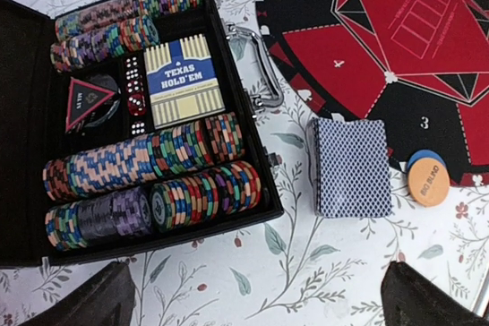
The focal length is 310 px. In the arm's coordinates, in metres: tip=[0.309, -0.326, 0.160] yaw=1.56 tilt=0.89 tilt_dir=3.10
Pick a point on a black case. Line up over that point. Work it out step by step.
Black case: pixel (20, 91)
Where the gripper would land: (252, 272)
Error right in the image ≈ -0.245 m
Error up in the image ≈ 0.150 m
Image right, in the arm's axes = (cos(yaw), sin(yaw)) = (cos(1.56), sin(1.56)) = (0.011, 1.000)
Image up, in the arm's axes = (-sin(yaw), cos(yaw)) = (-1.000, 0.011)
Move = error right × image right + error up × image up = -0.245 × (0.011, 1.000) + 0.150 × (-1.000, 0.011) = (-0.153, -0.243) m
Target = tip + move = (0.309, -0.326) + (-0.153, -0.243) = (0.156, -0.569) m
Length of the move = √((-0.153)² + (-0.243)²) = 0.287 m
Lined up before moving (within 0.02 m)? 0.287 ≥ 0.02, so no
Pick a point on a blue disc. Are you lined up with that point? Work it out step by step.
Blue disc: pixel (422, 154)
Where the gripper would land: (252, 272)
Error right in the image ≈ 0.169 m
Error up in the image ≈ 0.102 m
Image right, in the arm's axes = (cos(yaw), sin(yaw)) = (cos(1.56), sin(1.56)) = (0.011, 1.000)
Image up, in the arm's axes = (-sin(yaw), cos(yaw)) = (-1.000, 0.011)
Move = error right × image right + error up × image up = 0.169 × (0.011, 1.000) + 0.102 × (-1.000, 0.011) = (-0.100, 0.170) m
Target = tip + move = (0.309, -0.326) + (-0.100, 0.170) = (0.209, -0.156) m
Length of the move = √((-0.100)² + 0.170²) = 0.197 m
Lined up (within 0.02 m)? 0.197 ≥ 0.02, so no
